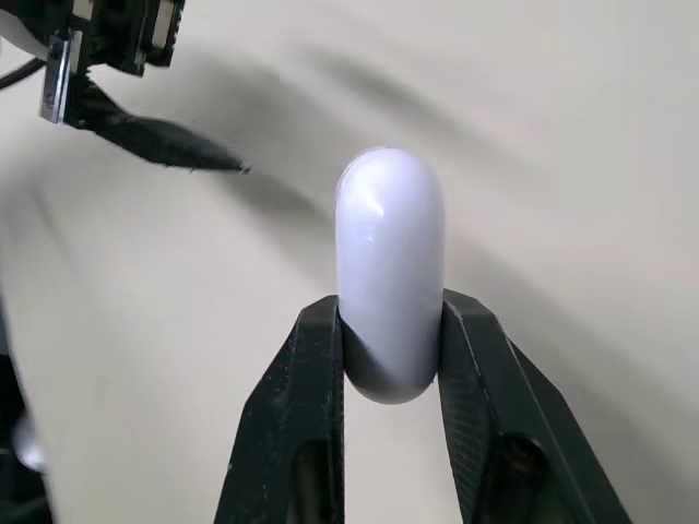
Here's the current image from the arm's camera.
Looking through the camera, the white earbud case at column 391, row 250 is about 7 cm away.
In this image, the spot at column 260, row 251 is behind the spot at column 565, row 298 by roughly 5 cm.
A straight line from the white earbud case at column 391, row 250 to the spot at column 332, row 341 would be 2 cm long.
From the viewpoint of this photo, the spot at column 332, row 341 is 7 cm away.
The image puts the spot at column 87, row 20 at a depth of 15 cm.
